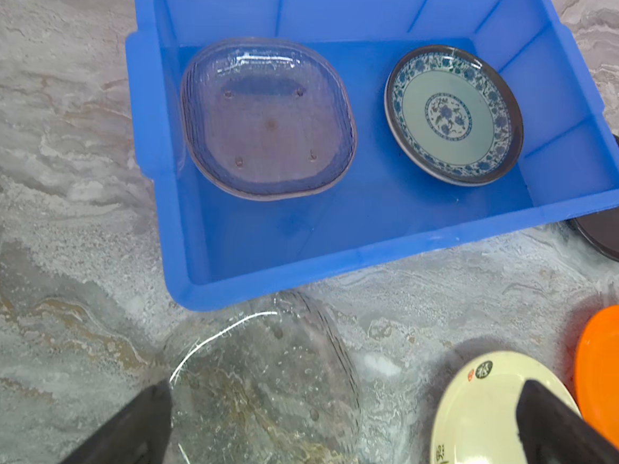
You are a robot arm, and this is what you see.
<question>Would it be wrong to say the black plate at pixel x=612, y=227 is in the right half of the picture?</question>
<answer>no</answer>
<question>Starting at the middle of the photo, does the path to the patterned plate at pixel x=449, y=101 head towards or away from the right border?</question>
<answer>towards</answer>
